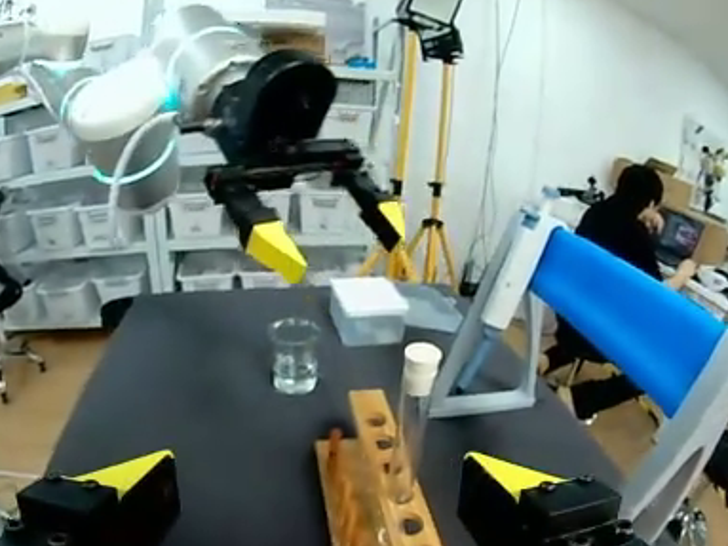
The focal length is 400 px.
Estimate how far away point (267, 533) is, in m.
0.337
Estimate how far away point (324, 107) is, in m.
0.282
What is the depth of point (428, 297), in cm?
75.1
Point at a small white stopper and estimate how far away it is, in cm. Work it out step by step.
Pixel: (421, 356)
Edges: (419, 397), (424, 344)
Span in the image = √((424 − 419)² + (397 − 344)²) = 53 px
True span ≈ 3.2 cm
Distance from the camera = focal length × true span ÷ span in the image = 400 × 3.2 ÷ 53 = 24.2 cm
